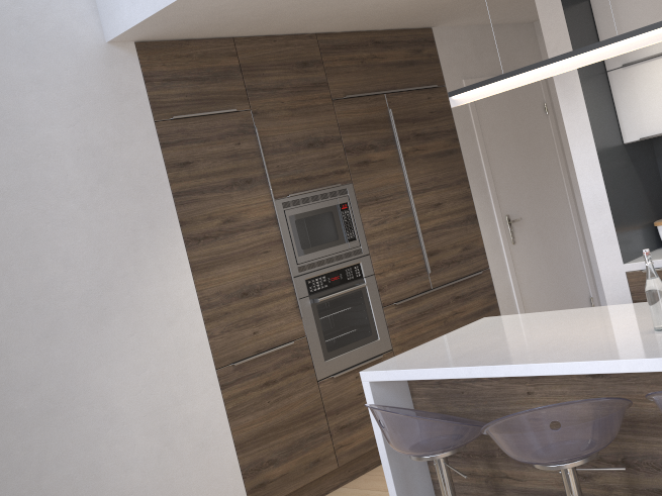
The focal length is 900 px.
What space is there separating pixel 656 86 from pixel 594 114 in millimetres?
344

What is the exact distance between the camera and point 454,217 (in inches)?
227

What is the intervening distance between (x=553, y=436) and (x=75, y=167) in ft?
8.29

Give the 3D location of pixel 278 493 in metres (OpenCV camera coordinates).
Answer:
(-0.26, 1.24, 4.61)

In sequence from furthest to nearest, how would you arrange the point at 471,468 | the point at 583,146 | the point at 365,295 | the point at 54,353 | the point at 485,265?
the point at 365,295, the point at 485,265, the point at 583,146, the point at 54,353, the point at 471,468

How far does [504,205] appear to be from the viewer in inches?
242

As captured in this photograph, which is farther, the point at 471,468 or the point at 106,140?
the point at 106,140

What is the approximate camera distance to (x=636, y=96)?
459 centimetres

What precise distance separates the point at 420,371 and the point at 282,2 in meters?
2.01

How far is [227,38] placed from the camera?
15.6 ft

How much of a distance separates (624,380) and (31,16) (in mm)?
2970

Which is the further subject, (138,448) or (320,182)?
(320,182)

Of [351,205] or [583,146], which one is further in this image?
[351,205]

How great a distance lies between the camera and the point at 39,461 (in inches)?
152

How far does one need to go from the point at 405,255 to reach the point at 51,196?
7.26 feet

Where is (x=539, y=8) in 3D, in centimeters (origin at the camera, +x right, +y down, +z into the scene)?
(109, -125, 458)

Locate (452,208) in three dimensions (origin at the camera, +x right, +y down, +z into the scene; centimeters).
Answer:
(79, -26, 577)

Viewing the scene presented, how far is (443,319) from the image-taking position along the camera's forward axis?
558 centimetres

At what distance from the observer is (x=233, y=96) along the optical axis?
15.6ft

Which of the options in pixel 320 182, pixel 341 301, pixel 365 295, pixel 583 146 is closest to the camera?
pixel 583 146

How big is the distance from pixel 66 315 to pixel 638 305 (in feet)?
7.90

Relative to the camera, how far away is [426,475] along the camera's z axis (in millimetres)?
3570

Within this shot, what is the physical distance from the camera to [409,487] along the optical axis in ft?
11.5
